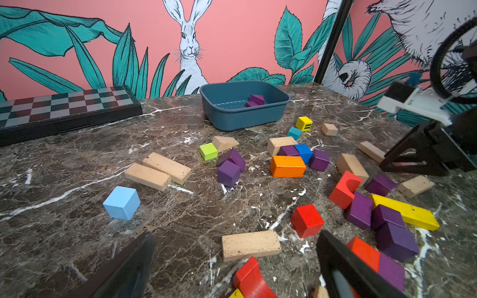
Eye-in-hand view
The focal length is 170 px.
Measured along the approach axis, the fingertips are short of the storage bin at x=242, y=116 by 337 mm.
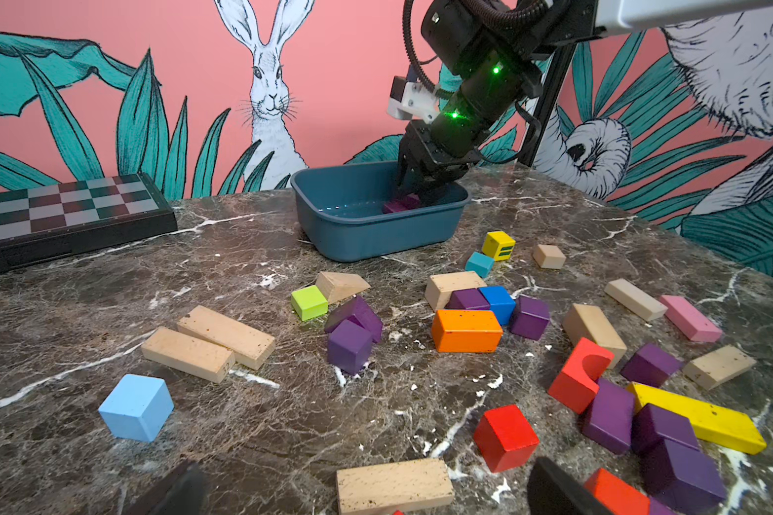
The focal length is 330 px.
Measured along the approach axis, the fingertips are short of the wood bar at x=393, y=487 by 73 mm.
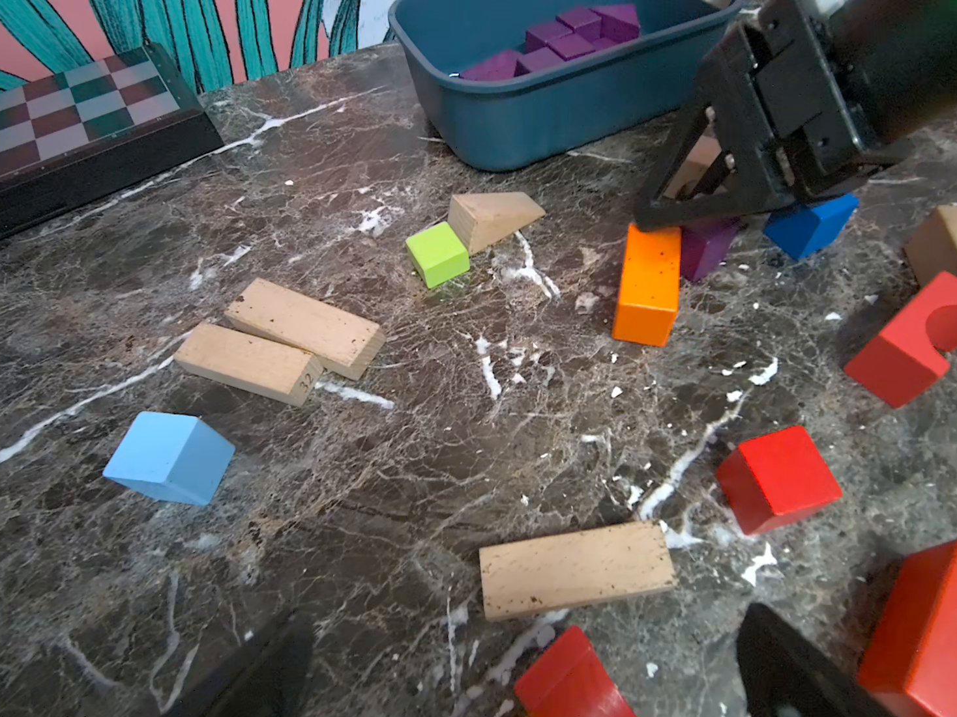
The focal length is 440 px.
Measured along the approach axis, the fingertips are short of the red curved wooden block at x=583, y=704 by 24 mm.
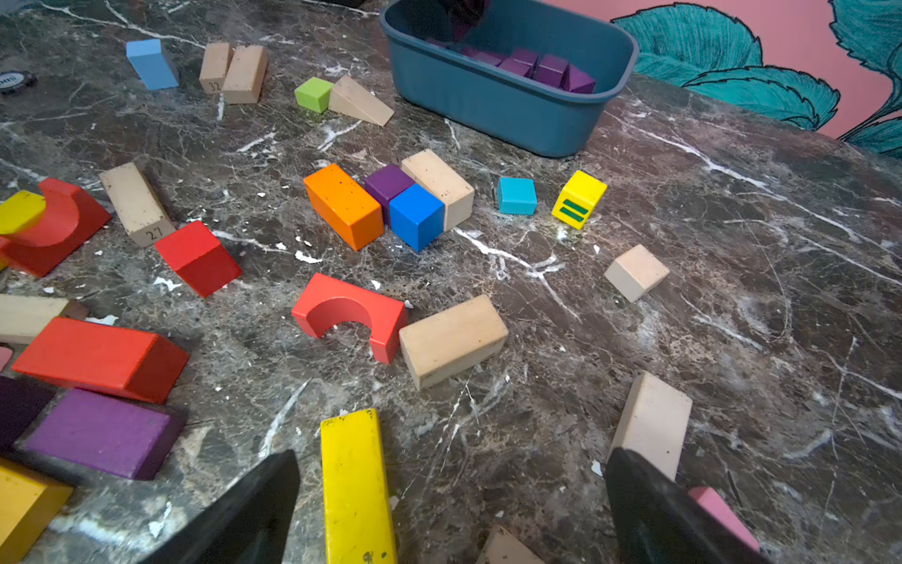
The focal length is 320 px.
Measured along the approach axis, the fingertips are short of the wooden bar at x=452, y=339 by 89 mm.
